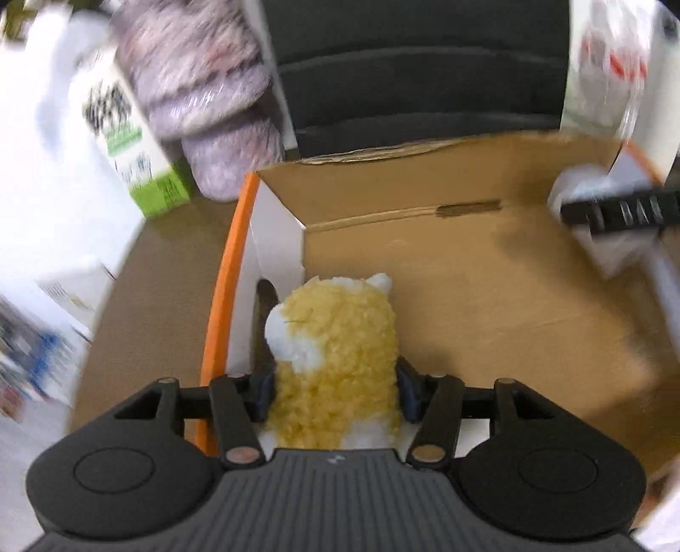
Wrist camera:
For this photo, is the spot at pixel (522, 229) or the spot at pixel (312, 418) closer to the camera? spot at pixel (312, 418)
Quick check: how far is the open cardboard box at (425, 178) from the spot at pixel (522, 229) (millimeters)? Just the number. 90
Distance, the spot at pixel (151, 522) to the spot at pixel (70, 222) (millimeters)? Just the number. 722
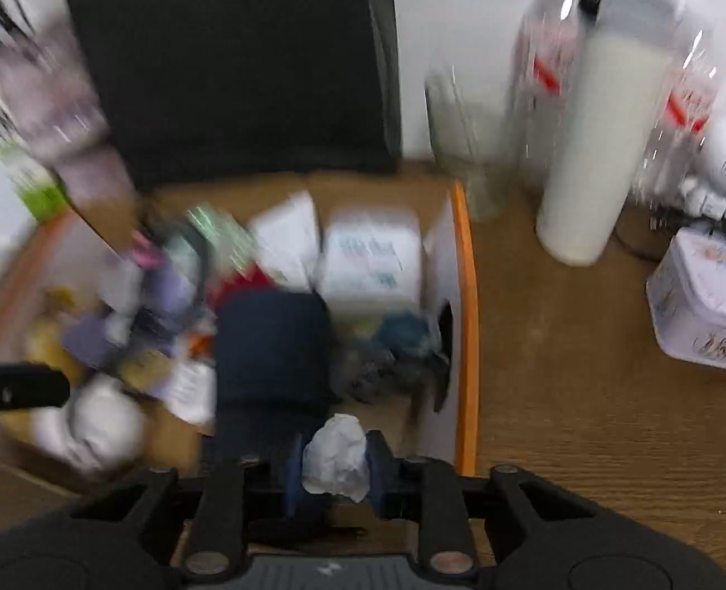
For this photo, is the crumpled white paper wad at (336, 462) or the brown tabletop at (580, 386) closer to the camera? crumpled white paper wad
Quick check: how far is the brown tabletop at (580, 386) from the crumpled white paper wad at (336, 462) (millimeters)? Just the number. 201
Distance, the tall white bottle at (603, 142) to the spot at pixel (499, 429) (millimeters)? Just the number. 196
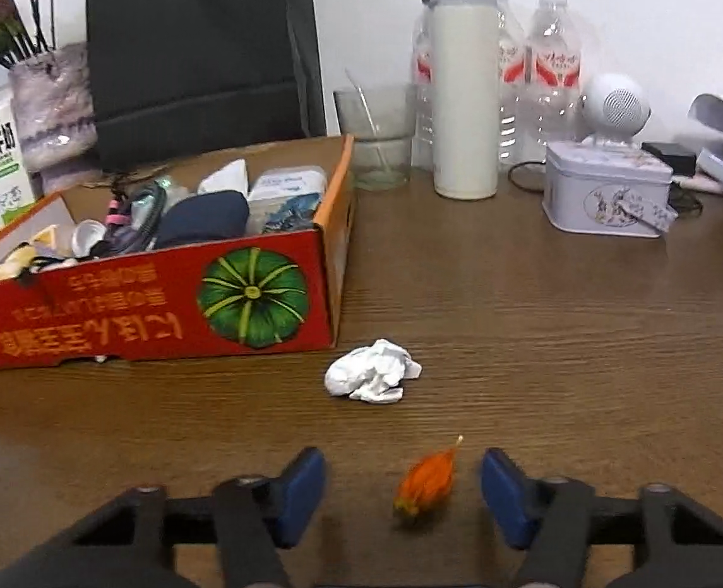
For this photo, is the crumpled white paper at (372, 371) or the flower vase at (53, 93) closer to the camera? crumpled white paper
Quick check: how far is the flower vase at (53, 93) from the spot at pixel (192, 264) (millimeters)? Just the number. 429
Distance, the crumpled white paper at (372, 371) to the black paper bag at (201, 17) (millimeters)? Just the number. 416
